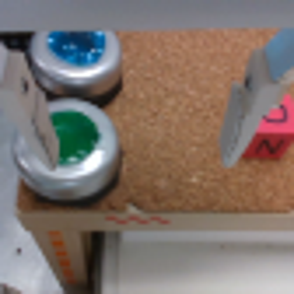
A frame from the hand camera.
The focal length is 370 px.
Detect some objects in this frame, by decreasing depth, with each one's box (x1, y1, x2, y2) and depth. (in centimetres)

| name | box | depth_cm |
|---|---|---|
| silver round tin | [28, 32, 122, 98] | 26.5 |
| pink letter block | [242, 94, 294, 158] | 25.5 |
| silver round tin | [14, 98, 119, 200] | 23.1 |

